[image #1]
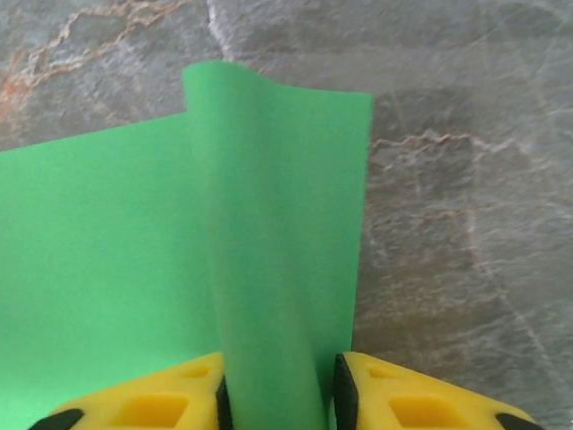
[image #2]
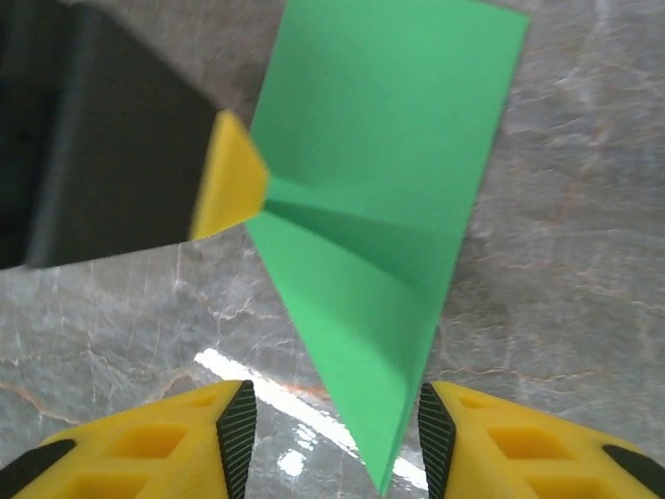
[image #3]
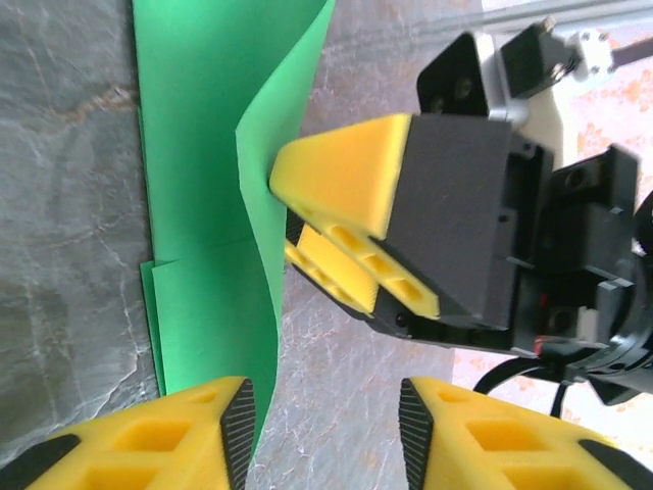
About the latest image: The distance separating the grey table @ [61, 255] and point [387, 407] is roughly 28.1 centimetres.
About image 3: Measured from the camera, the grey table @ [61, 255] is 8.8 centimetres away.
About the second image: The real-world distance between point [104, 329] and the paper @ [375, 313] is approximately 13.7 centimetres.
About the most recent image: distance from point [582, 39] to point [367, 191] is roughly 12.5 centimetres
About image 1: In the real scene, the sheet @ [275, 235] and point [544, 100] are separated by 5.8 centimetres, point to point.
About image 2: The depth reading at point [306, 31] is 17.6 centimetres.
